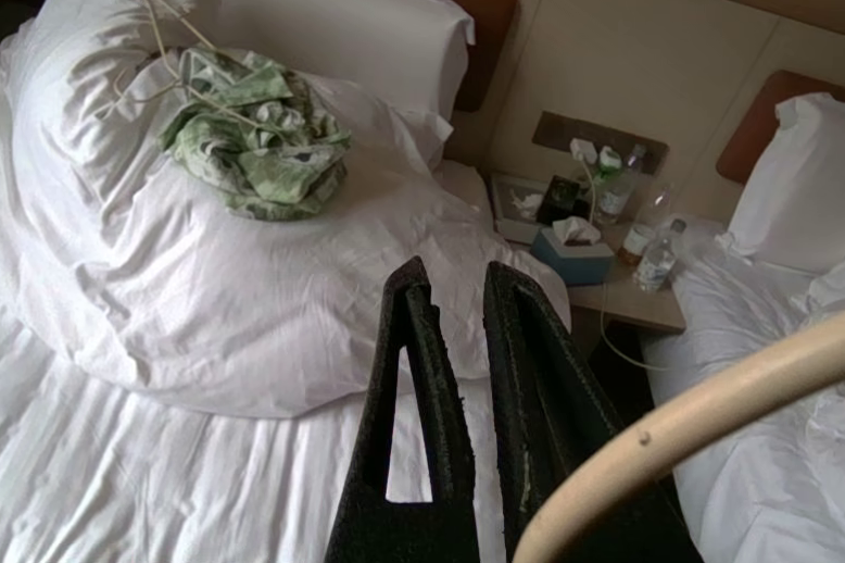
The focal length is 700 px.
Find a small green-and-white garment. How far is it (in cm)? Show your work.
Location: (272, 165)
Edges: (178, 63), (326, 200)
Apparent span = sqrt((326 - 178)^2 + (200 - 63)^2) = 202 px
Physical span: about 29.1 cm
Depth = focal length * physical span / apparent span = 700 * 29.1 / 202 = 100.8 cm
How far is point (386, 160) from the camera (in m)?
1.247
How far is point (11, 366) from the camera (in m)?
1.009
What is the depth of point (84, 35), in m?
0.984
